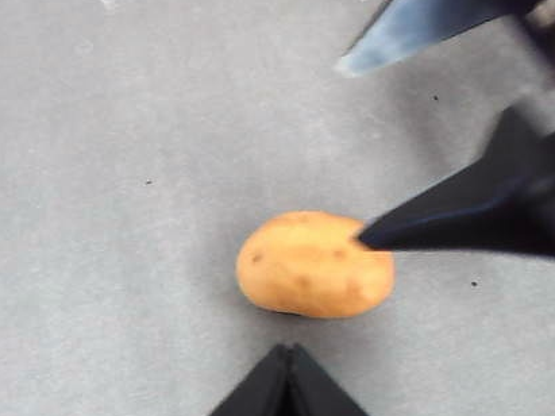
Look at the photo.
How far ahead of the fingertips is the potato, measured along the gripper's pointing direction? 19.1 centimeters
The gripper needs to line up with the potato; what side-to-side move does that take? right: 0.7 centimeters
